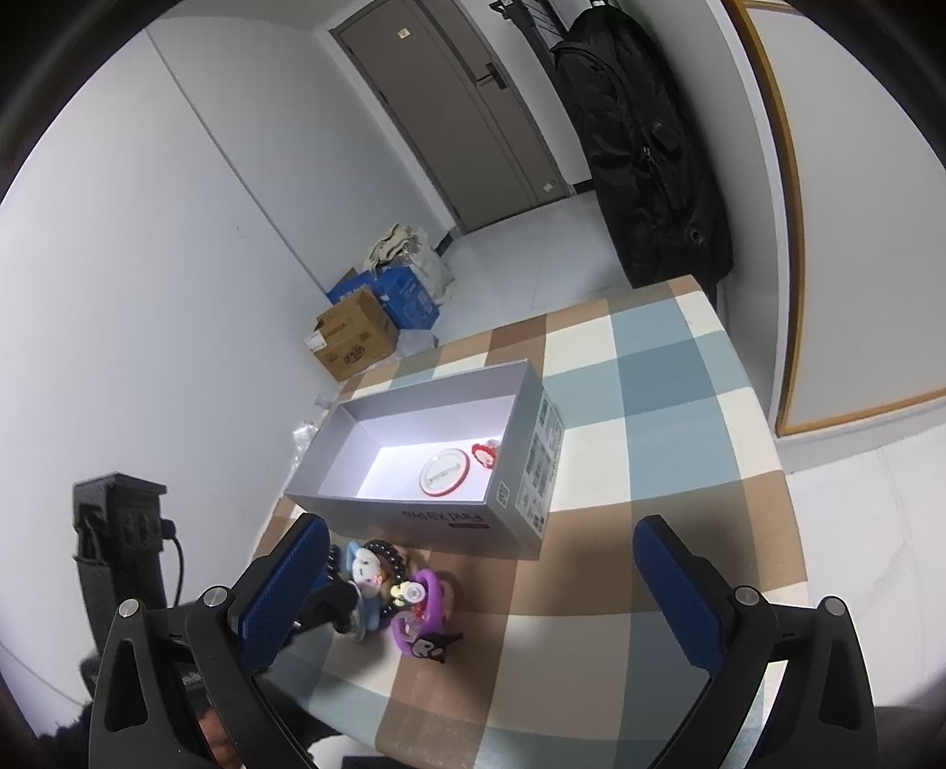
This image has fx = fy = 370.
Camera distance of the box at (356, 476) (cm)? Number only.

31

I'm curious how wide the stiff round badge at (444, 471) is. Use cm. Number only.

4

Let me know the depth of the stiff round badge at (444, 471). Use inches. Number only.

11

